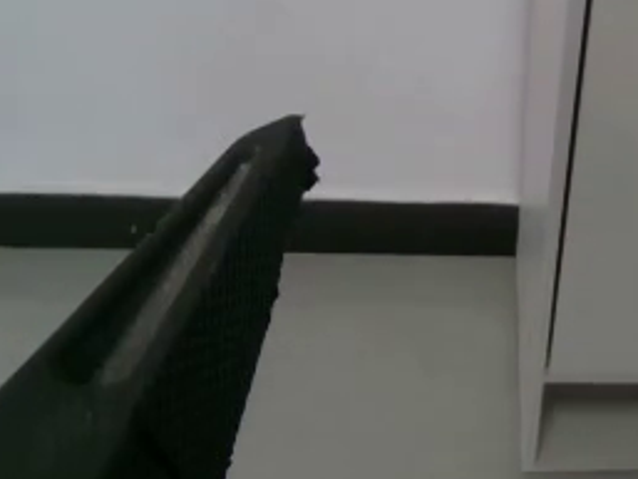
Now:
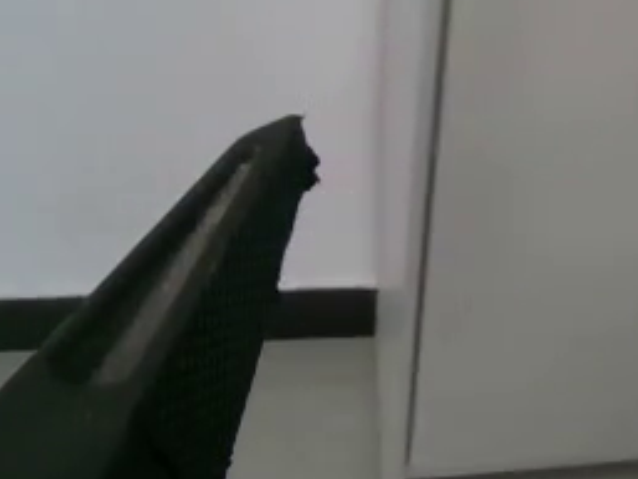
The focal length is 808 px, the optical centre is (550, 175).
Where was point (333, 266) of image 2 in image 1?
[475, 184]
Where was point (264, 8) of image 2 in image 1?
out of view
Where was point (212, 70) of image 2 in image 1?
out of view
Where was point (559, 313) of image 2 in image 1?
out of view
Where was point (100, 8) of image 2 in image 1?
out of view
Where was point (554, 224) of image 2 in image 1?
out of view
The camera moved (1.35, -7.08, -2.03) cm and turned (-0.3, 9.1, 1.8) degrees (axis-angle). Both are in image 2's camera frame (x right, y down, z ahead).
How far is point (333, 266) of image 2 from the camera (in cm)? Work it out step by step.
Same point in image 1: (475, 184)
Lens distortion: small
Corrected for the turn = (475, 184) rotated by (0.3, -9.1, -1.8) degrees = (343, 184)
Shift in y = 184 - 266 = -82 px
Pixels from centre = 184 - 175 = 9 px
Depth = (focal length * move down - pixels from centre * move ahead) / shift = (808 * (-7.08) - 9 * (-2.03)) / (-82) = (-5720.64 - (-18.27)) / (-82) = -5702.37 / (-82) = 69.5 cm
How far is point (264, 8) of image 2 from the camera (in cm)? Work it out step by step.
Same point in image 1: out of view, so can't triangulate
Estimated depth: about 54.7 cm
